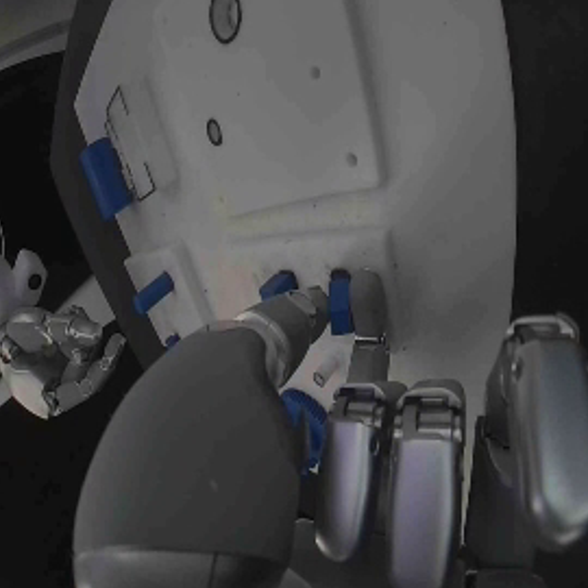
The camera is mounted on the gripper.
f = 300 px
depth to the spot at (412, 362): 148 millimeters
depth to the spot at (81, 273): 1182 millimeters
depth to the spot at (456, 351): 128 millimeters
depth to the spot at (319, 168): 128 millimeters
